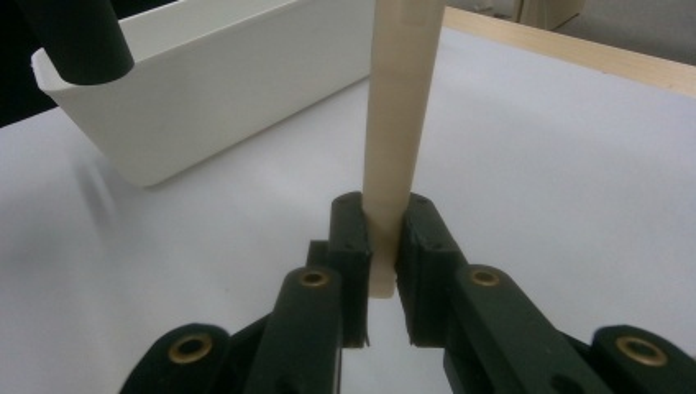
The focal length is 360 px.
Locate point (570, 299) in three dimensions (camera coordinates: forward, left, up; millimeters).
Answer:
(184, -116, -53)

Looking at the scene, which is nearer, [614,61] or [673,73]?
[673,73]

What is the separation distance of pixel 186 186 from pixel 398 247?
0.232 m

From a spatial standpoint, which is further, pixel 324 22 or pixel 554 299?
pixel 324 22

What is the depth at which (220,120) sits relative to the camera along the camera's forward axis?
279mm

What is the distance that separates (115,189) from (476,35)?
414mm

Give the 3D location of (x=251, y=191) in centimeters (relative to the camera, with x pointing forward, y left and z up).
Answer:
(26.6, 7.1, 0.4)

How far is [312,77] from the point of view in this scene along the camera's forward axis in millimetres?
310

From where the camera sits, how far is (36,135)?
0.356 m

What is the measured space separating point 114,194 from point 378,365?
24.2 cm

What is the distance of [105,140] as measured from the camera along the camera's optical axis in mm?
241

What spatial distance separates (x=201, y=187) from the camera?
0.904 ft

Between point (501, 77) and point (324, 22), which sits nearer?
point (324, 22)

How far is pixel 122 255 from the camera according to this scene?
0.239 m

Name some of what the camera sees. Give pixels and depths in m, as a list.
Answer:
- case [217, 96]: 0.267 m

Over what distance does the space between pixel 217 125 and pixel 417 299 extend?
0.247m

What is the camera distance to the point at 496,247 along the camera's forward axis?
0.210m

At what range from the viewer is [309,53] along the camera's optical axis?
294 millimetres
